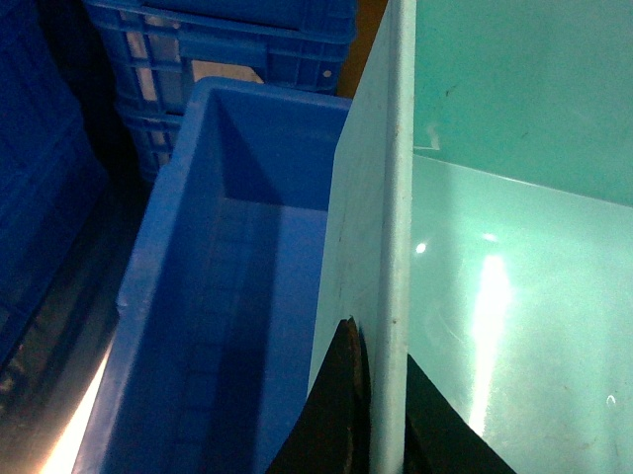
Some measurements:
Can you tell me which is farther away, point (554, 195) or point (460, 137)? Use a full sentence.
Checking point (554, 195) against point (460, 137), the farther from the camera turns out to be point (554, 195).
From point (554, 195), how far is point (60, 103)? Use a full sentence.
Measured point to point, point (554, 195) and point (60, 103) are 56.5 cm apart.
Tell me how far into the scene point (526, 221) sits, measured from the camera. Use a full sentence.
The distance from the camera to point (526, 221) is 20.3 cm.
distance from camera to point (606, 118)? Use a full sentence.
Measured from the camera, point (606, 118) is 17.4 cm away.
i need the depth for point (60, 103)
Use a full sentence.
The camera sees point (60, 103) at a depth of 50.6 cm.
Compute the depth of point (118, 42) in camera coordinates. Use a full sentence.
The scene depth at point (118, 42) is 47.2 cm.
